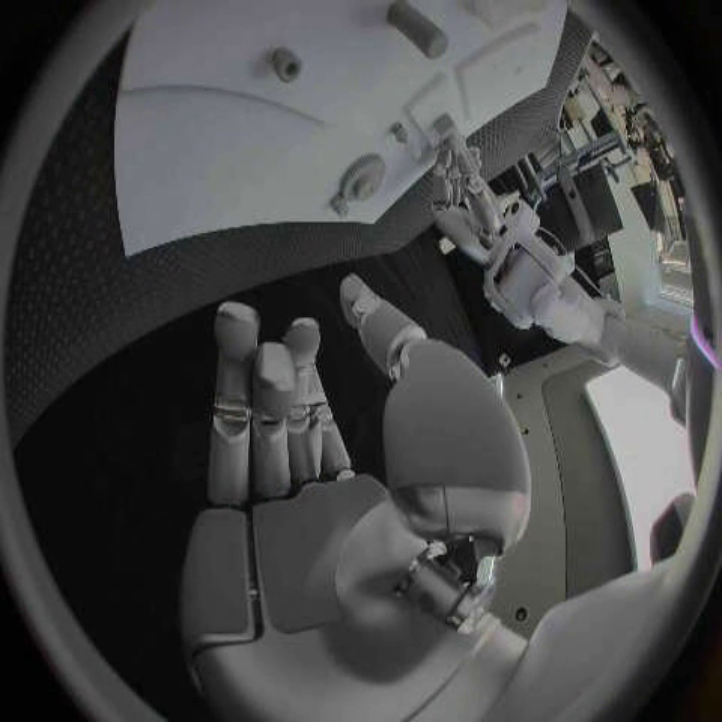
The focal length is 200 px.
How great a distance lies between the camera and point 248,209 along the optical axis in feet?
0.505

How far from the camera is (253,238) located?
20.0 cm

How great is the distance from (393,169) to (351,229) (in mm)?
132

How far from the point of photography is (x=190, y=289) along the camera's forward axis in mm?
185

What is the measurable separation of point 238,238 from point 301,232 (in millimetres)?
99

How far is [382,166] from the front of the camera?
198 millimetres

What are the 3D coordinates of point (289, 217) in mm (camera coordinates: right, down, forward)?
(-77, -133, 205)

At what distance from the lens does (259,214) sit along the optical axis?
168 millimetres

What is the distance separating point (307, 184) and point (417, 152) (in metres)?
0.164

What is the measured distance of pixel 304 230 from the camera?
0.258 meters

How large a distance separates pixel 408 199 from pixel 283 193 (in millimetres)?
291

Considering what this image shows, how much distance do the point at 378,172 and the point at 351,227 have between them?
0.145m

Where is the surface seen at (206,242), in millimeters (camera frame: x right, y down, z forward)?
(-147, -92, 153)

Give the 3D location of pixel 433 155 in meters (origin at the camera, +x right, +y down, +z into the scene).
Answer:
(0.121, -0.253, 0.237)

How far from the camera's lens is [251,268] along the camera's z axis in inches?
9.82

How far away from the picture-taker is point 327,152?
0.485 ft

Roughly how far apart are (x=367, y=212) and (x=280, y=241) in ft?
0.534

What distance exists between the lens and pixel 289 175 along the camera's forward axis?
0.486ft
